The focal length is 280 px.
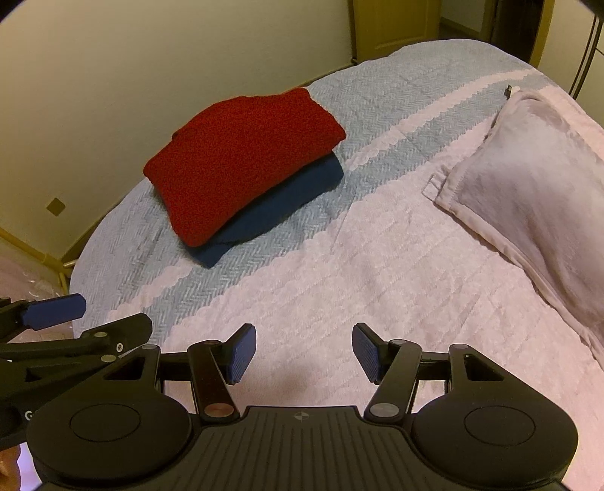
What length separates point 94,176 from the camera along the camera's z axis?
115.2cm

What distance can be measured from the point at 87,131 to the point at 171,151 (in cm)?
102.9

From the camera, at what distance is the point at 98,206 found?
4.246ft

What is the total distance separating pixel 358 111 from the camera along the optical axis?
53.3 cm

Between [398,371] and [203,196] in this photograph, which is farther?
[203,196]

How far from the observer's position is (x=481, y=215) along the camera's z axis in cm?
38.4

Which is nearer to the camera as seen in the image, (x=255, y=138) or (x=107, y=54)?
(x=255, y=138)

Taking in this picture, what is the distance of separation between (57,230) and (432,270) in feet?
5.784

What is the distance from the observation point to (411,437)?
0.160ft

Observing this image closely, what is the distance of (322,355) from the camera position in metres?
0.375

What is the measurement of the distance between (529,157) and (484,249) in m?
0.189

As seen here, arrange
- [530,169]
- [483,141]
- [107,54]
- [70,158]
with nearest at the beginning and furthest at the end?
[530,169]
[483,141]
[107,54]
[70,158]

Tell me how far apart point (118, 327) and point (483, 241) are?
0.489m

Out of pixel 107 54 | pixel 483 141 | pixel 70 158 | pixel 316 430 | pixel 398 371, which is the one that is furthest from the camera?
pixel 70 158

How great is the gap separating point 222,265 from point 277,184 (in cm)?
15.3

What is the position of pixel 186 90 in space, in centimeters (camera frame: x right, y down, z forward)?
(-54.3, -83.7, 113.5)

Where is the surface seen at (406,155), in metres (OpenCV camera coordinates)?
(0.208, -0.200, 0.481)

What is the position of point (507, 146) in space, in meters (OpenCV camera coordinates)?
(0.377, -0.204, 0.369)

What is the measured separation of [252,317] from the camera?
0.403m

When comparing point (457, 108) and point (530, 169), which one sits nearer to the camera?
point (530, 169)

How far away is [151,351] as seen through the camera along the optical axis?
0.082 meters

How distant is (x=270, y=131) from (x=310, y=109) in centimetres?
7.2

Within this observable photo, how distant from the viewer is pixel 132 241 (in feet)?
1.564
